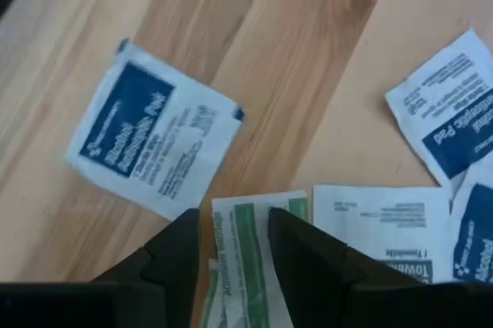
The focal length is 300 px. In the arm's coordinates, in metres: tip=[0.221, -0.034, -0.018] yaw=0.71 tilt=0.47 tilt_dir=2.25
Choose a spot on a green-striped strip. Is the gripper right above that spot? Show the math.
Green-striped strip: pixel (249, 245)
Spot straight below the gripper: (236, 223)
Error right in the picture ≈ 0.004 m
Error up in the picture ≈ -0.007 m
Picture right, in the arm's axes = (cos(yaw), sin(yaw)) = (cos(0.71), sin(0.71)) = (0.758, 0.652)
Picture up, in the arm's axes = (-sin(yaw), cos(yaw)) = (-0.652, 0.758)
Move = error right · picture right + error up · picture up = 0.004 · (0.758, 0.652) + (-0.007) · (-0.652, 0.758) = (0.008, -0.003) m
New position = tip + move = (0.221, -0.034) + (0.008, -0.003) = (0.229, -0.037) m
Length of the move = √(0.008² + (-0.003)²) = 0.009 m
Lined up (within 0.02 m)? 0.009 < 0.02, so yes
